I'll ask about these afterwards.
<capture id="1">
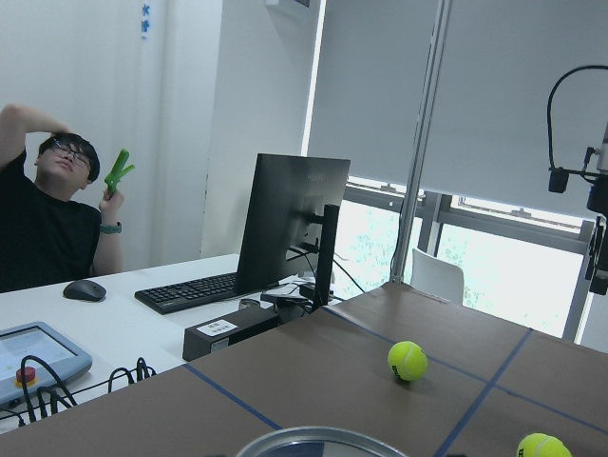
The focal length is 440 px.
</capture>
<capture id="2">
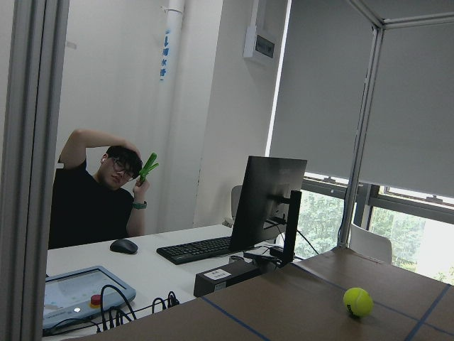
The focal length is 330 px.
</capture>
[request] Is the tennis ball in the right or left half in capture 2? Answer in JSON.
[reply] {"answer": "right"}
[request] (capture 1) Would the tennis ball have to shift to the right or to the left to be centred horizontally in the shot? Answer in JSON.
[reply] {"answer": "left"}
